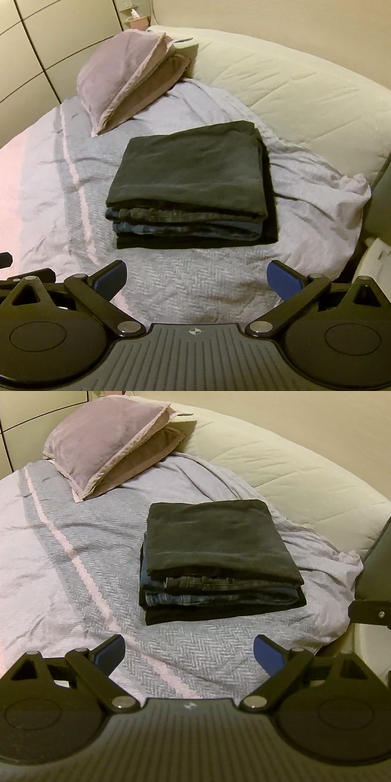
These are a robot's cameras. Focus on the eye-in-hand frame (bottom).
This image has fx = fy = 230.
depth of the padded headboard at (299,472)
Estimated at 0.537 metres.
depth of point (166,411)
Estimated at 0.618 metres.
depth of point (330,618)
Estimated at 0.440 metres.
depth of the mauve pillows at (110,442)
Estimated at 0.618 metres.
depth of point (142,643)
Estimated at 0.381 metres.
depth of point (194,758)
Estimated at 0.041 metres.
